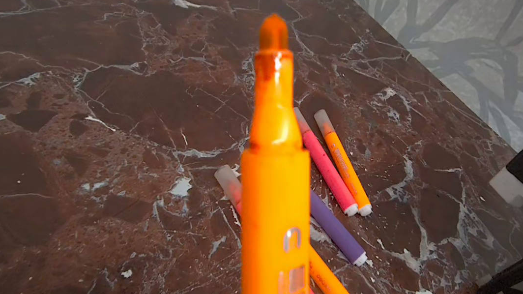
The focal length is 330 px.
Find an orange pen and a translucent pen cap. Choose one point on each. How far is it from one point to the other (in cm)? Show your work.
Orange pen: at (276, 163), depth ≈ 6.2 cm
Translucent pen cap: at (322, 118), depth ≈ 40.3 cm
Gap in the image plane ≈ 6.7 cm
Depth gap = 40.3 − 6.2 = 34.1 cm
Distance = √(gap in the image plane² + depth gap²) = √(6.7² + 34.1²) = 34.8 cm
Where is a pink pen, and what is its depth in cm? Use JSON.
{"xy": [329, 171], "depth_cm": 34.8}
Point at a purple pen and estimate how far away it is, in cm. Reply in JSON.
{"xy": [342, 237], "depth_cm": 30.0}
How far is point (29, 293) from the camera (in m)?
0.20
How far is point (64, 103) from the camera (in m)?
0.29
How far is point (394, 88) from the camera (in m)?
0.55
